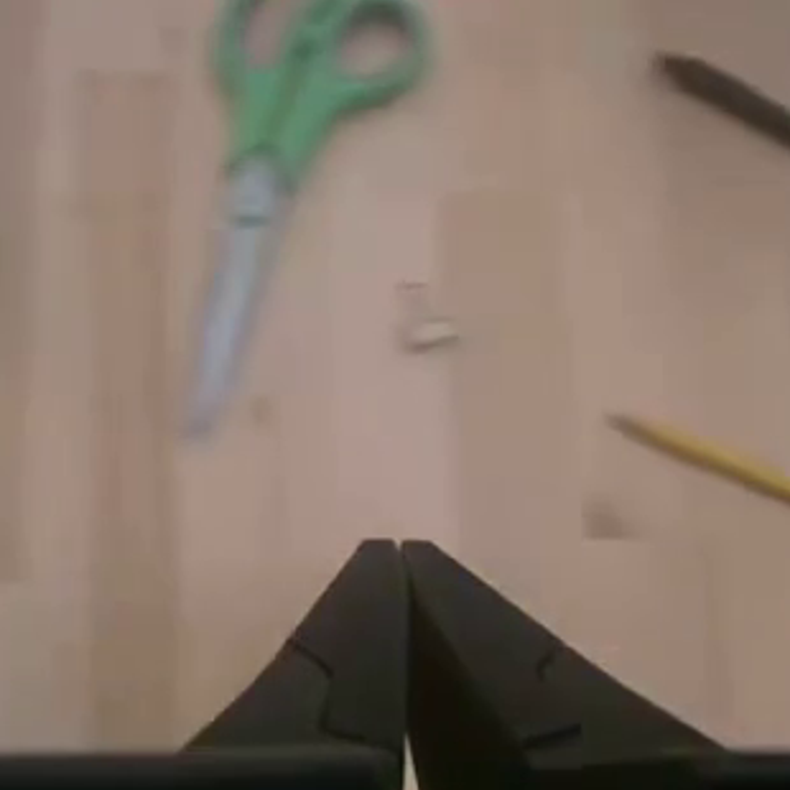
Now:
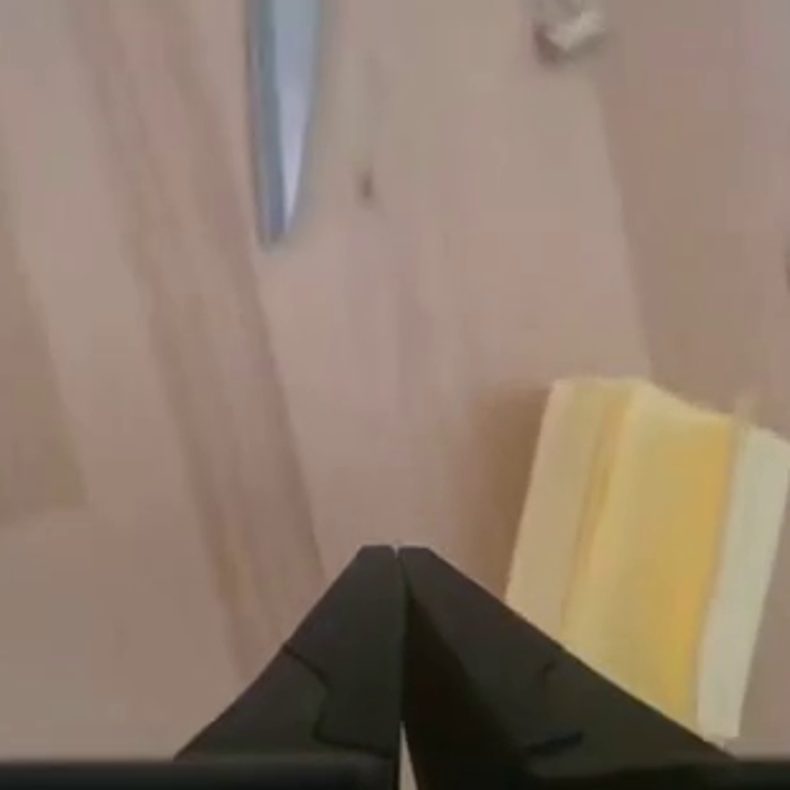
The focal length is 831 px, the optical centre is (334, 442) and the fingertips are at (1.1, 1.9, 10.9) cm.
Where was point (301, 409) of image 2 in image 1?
[187, 553]
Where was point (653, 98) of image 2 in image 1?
[489, 383]
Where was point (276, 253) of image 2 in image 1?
[191, 445]
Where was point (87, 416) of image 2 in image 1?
[40, 525]
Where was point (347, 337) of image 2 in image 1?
[230, 510]
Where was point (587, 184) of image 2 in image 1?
[429, 435]
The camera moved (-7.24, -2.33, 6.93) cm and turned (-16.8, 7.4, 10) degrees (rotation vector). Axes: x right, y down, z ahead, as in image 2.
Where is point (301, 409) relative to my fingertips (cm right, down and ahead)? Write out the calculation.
Same point in image 1: (187, 553)
Lens distortion: small
Without the rotation = (187, 553) rotated by (16.8, -7.4, -10) degrees = (74, 343)
Disparity in x = 74 - 301 = -227 px
Pixels from centre = 74 - 334 = -260 px
Depth = (focal length * move right - pixels from centre * move ahead) / disparity = (831 * (-7.24) - (-260) * 6.93) / (-227) = (-6016.44 - (-1801.8)) / (-227) = -4214.64 / (-227) = 18.6 cm
Right of the camera = (x - centre x) * depth / focal length = (301 - 334) * 18.6 / 831 = -0.7 cm
Down from the camera = (y - centre y) * depth / focal length = (409 - 442) * 18.6 / 831 = -0.7 cm
From the fingertips = (right, down, depth) - fingertips = (-0.7, -0.7, 18.6) - (1.1, 1.9, 10.9) = (-1.8, -2.6, 7.7) cm
Between the fingers? no
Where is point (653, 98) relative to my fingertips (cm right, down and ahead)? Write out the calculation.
Same point in image 1: (489, 383)
Lens distortion: small
Without the rotation = (489, 383) rotated by (16.8, -7.4, -10) degrees = (351, 110)
Disparity in x = 351 - 653 = -302 px
Pixels from centre = 351 - 334 = 17 px
Depth = (focal length * move right - pixels from centre * move ahead) / disparity = (831 * (-7.24) - 17 * 6.93) / (-302) = (-6016.44 - 117.81) / (-302) = -6134.25 / (-302) = 20.3 cm
Right of the camera = (x - centre x) * depth / focal length = (653 - 334) * 20.3 / 831 = 7.8 cm
Down from the camera = (y - centre y) * depth / focal length = (98 - 442) * 20.3 / 831 = -8.4 cm
From the fingertips = (right, down, depth) - fingertips = (7.8, -8.4, 20.3) - (1.1, 1.9, 10.9) = (6.7, -10.3, 9.4) cm
Between the fingers? no
